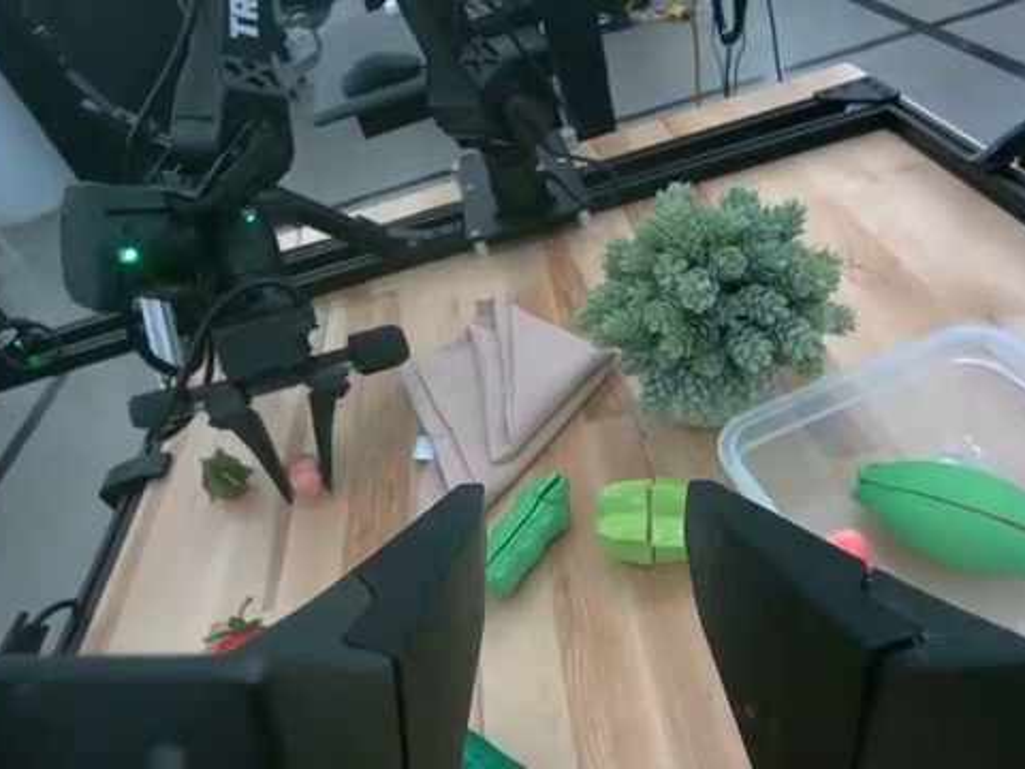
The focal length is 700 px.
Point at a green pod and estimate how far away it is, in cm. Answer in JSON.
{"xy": [957, 513], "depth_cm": 31.9}
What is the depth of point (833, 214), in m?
0.594
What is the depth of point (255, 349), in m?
0.421
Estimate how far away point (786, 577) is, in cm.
7.3
